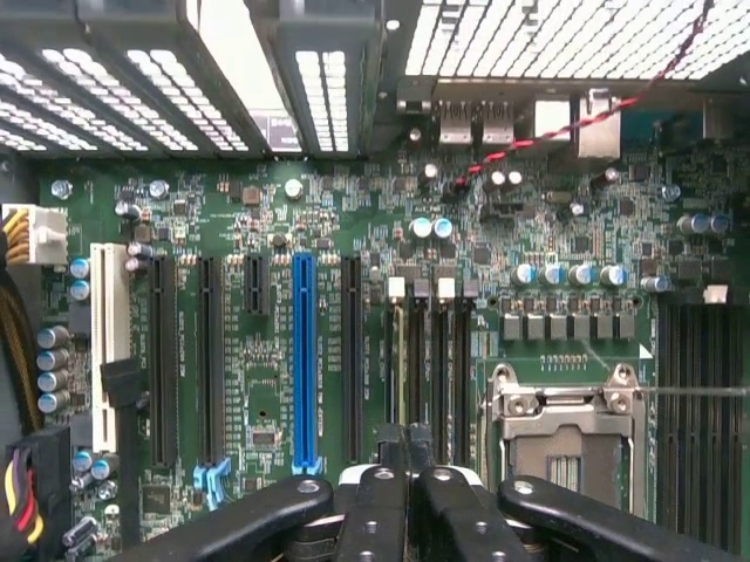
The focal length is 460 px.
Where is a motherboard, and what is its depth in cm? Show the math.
Location: (300, 305)
Opposite edges: (38, 361), (731, 338)
Span in pixels = sqrt((731 - 38)**2 + (361 - 338)**2) = 693 px
Actual span ~ 30.7 cm
Depth = focal length * actual span / span in pixels = 460 * 30.7 / 693 = 20.4 cm
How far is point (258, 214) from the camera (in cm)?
20.3
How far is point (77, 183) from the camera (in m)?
0.200
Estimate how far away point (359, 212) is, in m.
0.205
